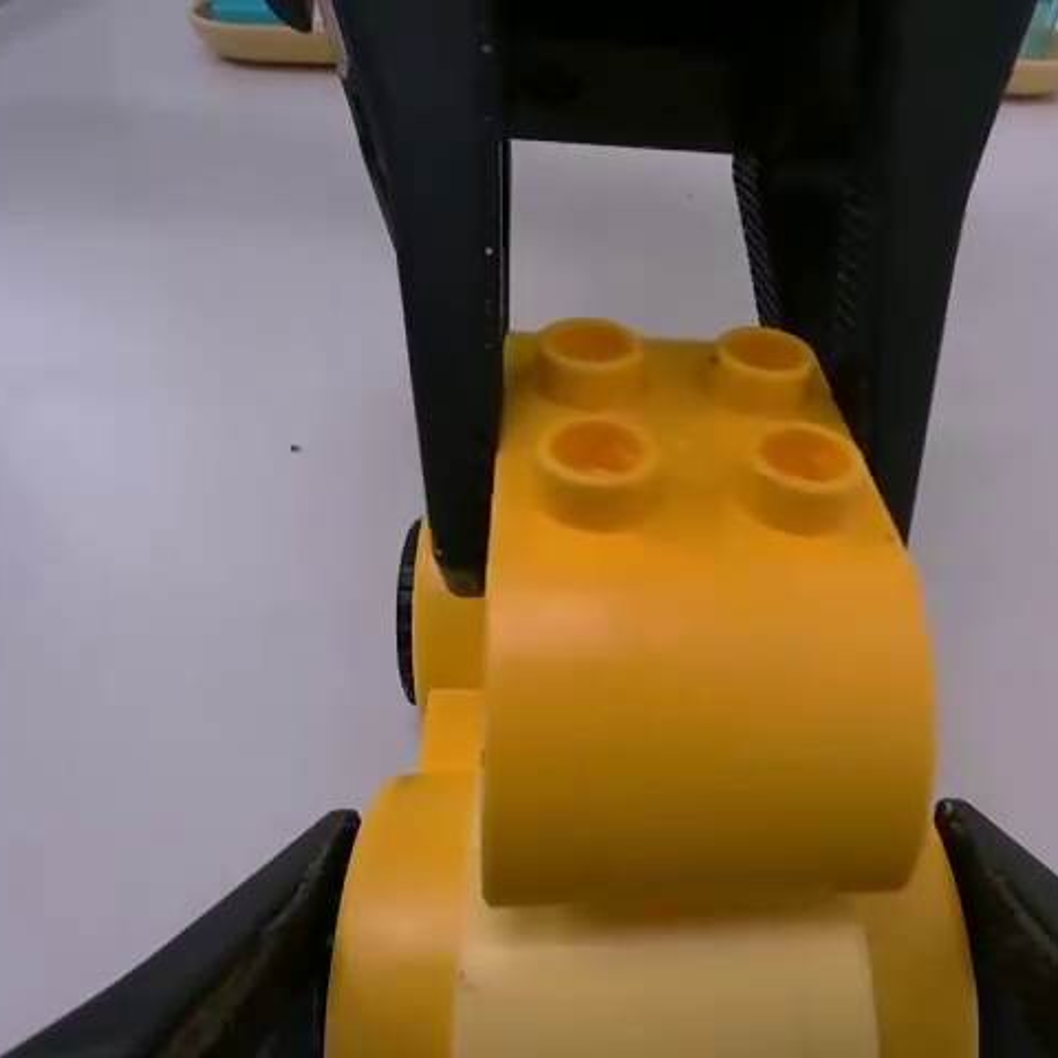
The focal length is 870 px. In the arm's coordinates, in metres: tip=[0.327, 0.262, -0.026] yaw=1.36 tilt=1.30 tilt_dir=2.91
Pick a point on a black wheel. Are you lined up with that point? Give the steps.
Black wheel: at (406, 613)
Going straight down, the gripper lands at: (652, 856)
Offset right in the image ≈ -0.031 m
Offset up in the image ≈ 0.027 m
Image right, in the arm's axes = (cos(yaw), sin(yaw)) = (cos(1.36), sin(1.36)) = (0.209, 0.978)
Image up, in the arm's axes = (-sin(yaw), cos(yaw)) = (-0.978, 0.209)
Move = offset right * image right + offset up * image up = -0.031 * (0.209, 0.978) + 0.027 * (-0.978, 0.209) = (-0.033, -0.025) m
New position = tip + move = (0.327, 0.262) + (-0.033, -0.025) = (0.294, 0.237) m
Distance to move = sqrt((-0.033)^2 + (-0.025)^2) = 0.041 m
Lined up (within 0.02 m)? 0.041 >= 0.02, so no
